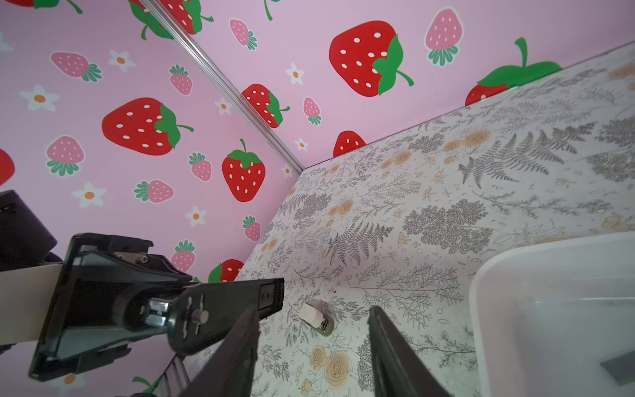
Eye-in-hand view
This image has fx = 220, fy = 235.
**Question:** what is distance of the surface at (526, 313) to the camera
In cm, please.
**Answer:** 21.2 centimetres

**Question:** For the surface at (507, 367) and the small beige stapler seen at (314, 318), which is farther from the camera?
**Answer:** the small beige stapler seen at (314, 318)

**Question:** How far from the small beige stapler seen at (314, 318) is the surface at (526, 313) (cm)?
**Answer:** 25.1 centimetres

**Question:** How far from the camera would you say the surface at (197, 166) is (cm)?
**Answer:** 75.6 centimetres

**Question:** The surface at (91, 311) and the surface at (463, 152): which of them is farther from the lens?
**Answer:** the surface at (463, 152)

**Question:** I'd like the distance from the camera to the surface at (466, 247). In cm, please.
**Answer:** 29.5 centimetres

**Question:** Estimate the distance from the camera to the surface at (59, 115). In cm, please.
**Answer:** 56.7 centimetres

